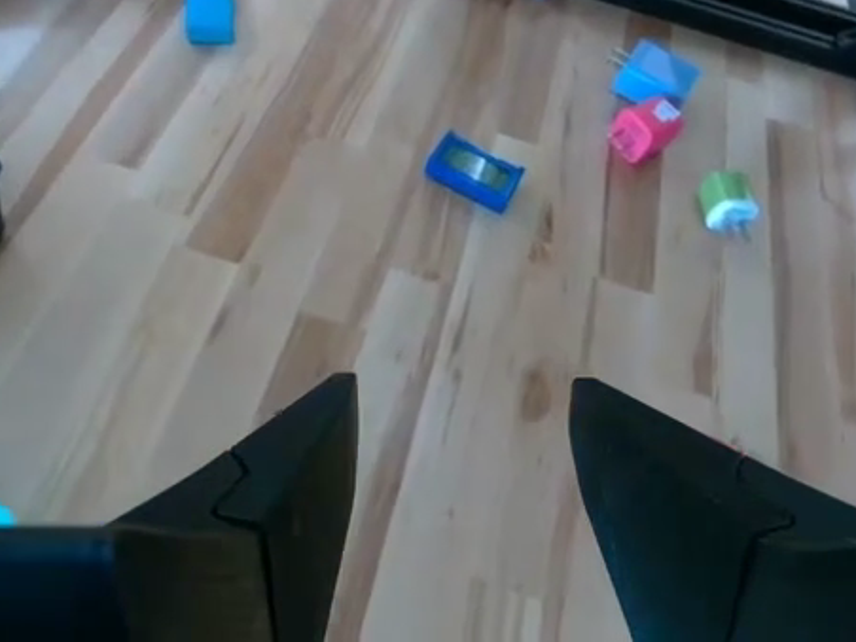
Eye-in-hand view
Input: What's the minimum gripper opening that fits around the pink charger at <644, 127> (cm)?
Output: 5.1 cm
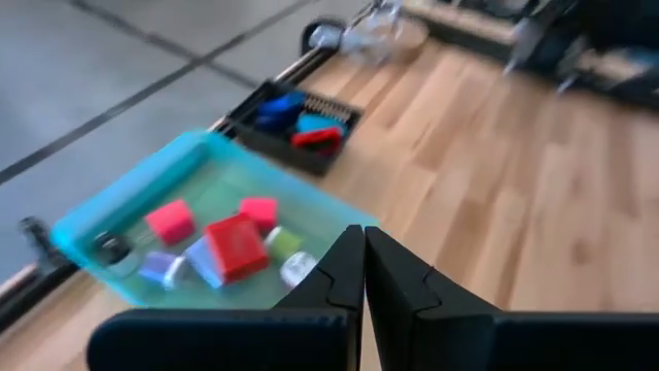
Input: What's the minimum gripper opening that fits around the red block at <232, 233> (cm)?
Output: 4.6 cm
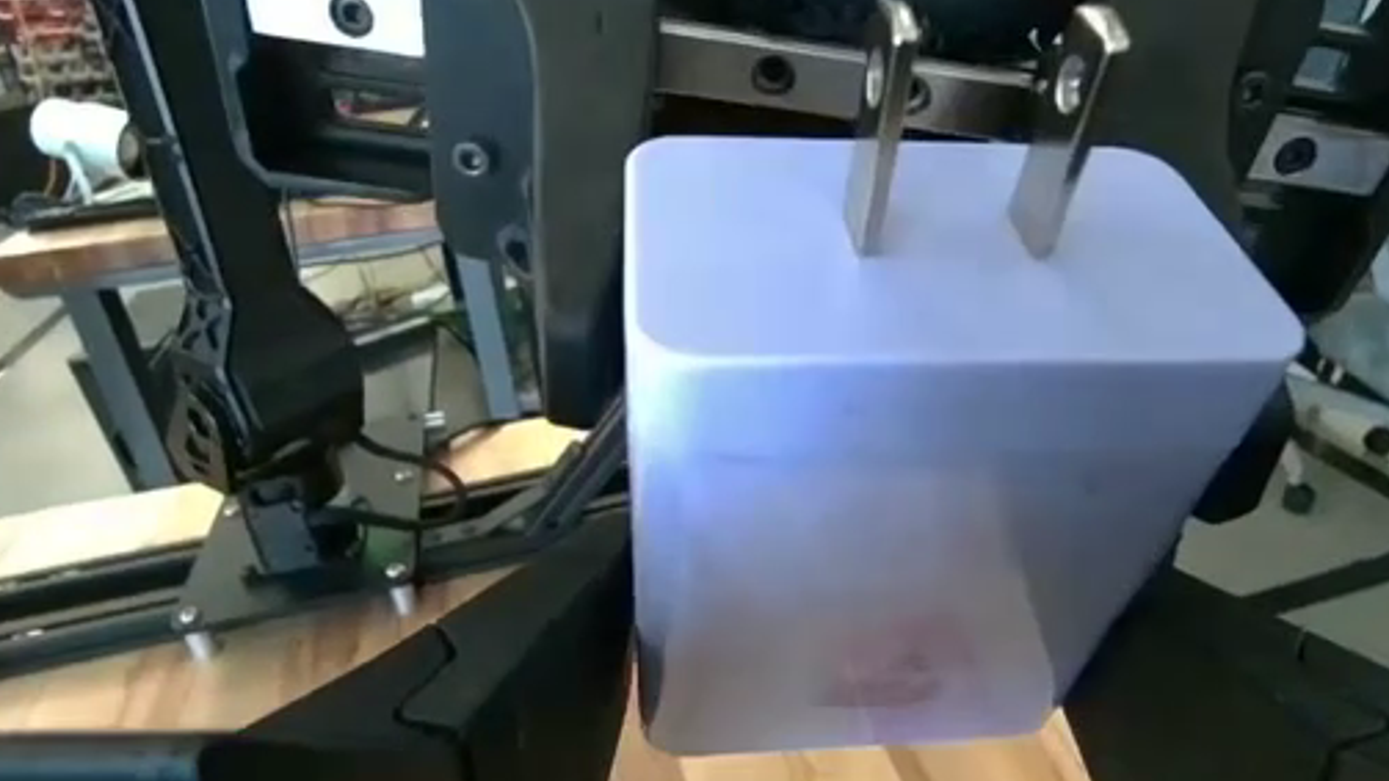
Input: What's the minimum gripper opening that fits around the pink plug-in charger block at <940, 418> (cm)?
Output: 4.5 cm
